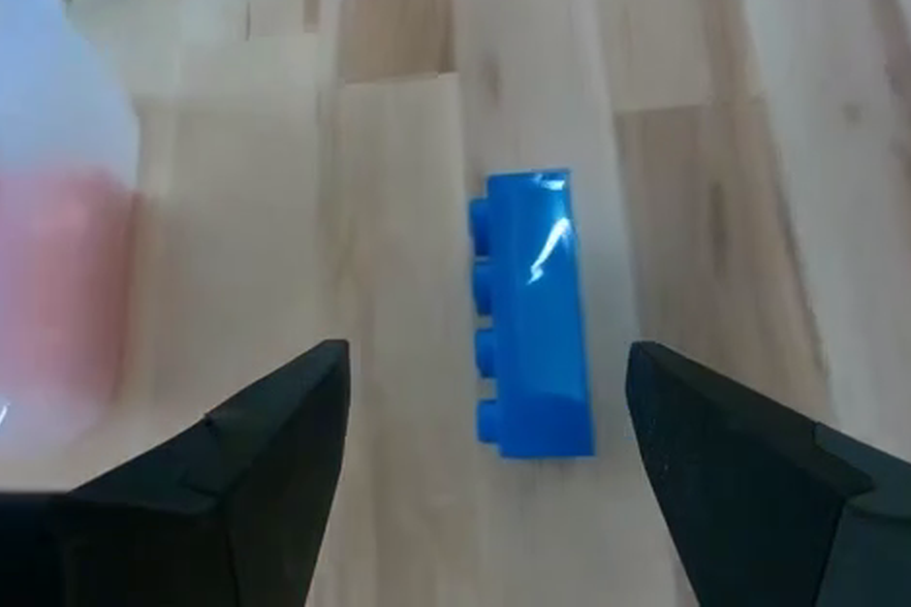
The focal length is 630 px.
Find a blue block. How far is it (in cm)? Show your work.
Location: (534, 315)
Edges: (522, 173), (537, 457)
Span in pixels = √((537 - 522)² + (457 - 173)²) = 284 px
Physical span ≈ 6.4 cm
Distance = focal length · physical span / span in pixels = 630 · 6.4 / 284 = 14.2 cm
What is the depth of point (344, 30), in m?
0.203
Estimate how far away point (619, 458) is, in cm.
16.0
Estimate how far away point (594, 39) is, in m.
0.192
